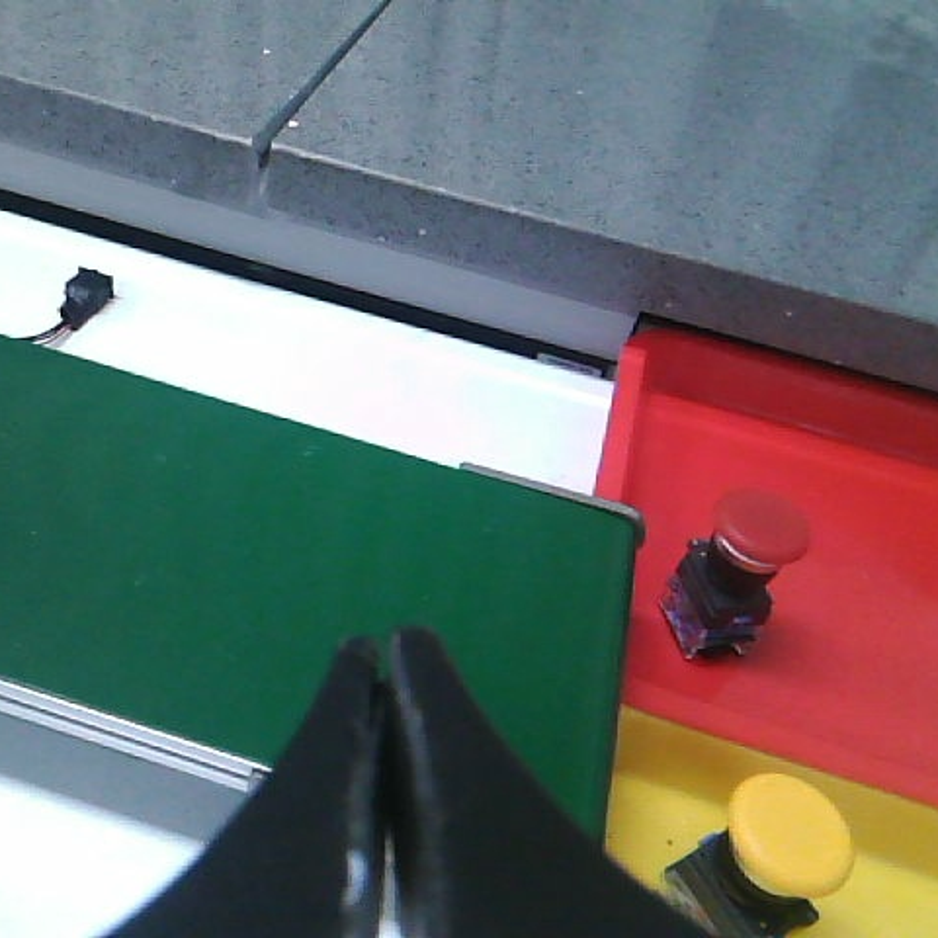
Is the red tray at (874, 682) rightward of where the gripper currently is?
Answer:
Yes
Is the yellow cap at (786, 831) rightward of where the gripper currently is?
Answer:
Yes
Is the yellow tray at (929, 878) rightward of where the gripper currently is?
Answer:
Yes
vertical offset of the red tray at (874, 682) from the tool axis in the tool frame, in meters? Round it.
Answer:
Down 0.18 meters
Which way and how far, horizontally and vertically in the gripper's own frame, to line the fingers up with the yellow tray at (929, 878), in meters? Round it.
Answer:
Right 0.21 meters, down 0.21 meters
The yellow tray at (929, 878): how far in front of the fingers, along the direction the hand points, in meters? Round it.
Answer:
Approx. 0.19 meters
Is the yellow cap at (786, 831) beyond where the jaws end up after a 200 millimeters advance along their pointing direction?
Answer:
No
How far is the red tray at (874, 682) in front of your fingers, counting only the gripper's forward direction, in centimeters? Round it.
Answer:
Approx. 27 centimeters
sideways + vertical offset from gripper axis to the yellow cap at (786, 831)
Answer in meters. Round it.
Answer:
Right 0.12 meters, down 0.14 meters
